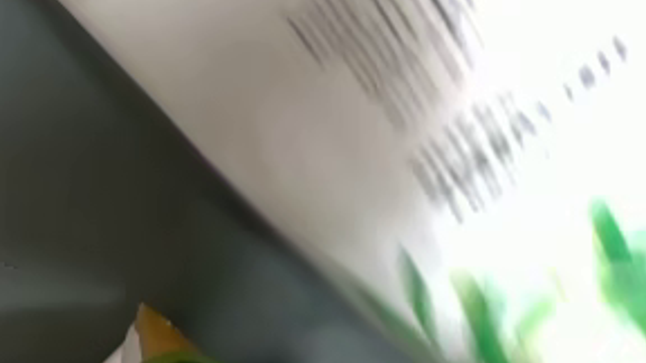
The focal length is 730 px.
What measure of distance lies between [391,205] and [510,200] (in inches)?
0.70

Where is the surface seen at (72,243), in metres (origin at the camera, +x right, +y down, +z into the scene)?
(-0.042, 0.010, 0.117)

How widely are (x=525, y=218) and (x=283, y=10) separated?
1.91 inches

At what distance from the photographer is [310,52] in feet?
0.364

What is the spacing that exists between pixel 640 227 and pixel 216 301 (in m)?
0.066

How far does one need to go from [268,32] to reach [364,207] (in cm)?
3.1

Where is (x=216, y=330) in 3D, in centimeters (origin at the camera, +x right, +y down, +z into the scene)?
(-1.8, 2.5, 11.9)

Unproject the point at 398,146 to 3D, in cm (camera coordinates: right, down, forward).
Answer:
(1.1, -0.5, 11.3)

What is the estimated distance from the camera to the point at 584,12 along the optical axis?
0.360ft

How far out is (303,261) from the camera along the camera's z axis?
0.117 meters

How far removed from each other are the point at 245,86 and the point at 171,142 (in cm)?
1.5

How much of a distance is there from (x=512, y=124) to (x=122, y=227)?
2.48 inches

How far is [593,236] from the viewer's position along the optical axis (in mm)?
116

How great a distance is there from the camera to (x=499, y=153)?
0.373ft

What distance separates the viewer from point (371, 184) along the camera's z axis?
114 mm

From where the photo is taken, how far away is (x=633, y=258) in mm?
116

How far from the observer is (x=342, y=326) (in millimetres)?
119

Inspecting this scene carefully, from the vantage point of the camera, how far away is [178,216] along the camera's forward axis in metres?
0.116
